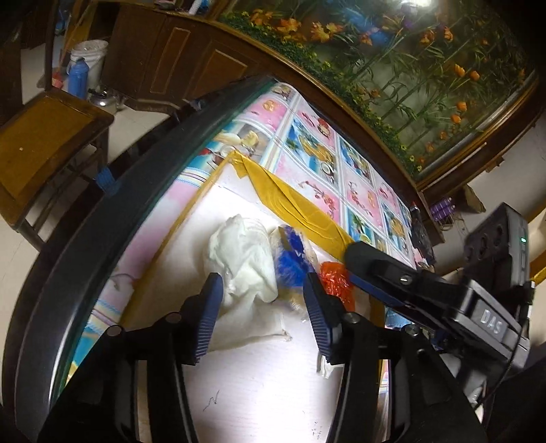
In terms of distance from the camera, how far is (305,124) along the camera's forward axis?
0.404 m

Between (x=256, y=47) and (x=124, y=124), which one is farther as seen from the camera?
(x=124, y=124)

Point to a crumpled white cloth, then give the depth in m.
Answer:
(246, 259), 0.132 m

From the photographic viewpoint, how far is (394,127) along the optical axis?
3.541 feet

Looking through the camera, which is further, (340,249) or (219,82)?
(219,82)

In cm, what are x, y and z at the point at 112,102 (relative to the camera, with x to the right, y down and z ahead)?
(-95.2, -77.0, 90.7)

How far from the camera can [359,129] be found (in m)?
1.062

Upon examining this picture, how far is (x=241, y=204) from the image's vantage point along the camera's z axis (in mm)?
194

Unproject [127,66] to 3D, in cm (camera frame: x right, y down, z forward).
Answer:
(-84.9, -98.2, 82.4)

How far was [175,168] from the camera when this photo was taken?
17.8 cm

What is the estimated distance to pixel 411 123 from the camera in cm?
102.0

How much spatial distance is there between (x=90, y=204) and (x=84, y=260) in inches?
1.80

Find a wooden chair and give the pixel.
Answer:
(44, 136)

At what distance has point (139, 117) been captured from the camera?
1.077 metres

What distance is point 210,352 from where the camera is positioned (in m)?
0.121

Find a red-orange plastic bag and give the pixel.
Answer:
(333, 281)

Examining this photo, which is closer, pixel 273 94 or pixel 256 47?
pixel 273 94

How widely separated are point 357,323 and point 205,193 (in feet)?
0.500

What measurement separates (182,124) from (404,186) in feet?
5.036

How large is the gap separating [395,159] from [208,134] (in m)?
1.373
